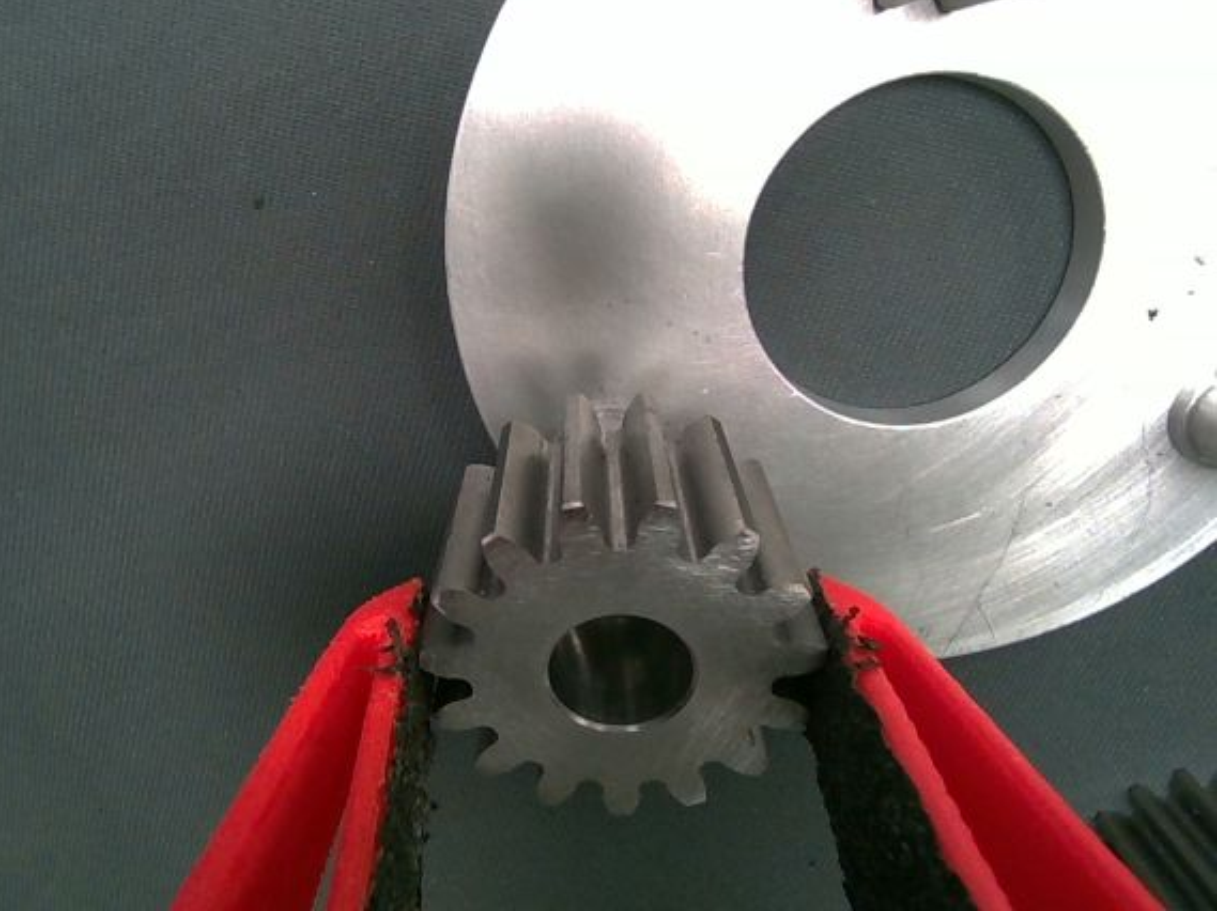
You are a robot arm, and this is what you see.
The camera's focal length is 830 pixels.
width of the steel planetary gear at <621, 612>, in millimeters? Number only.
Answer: 40
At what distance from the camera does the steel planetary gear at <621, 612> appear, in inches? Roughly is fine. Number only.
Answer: 3
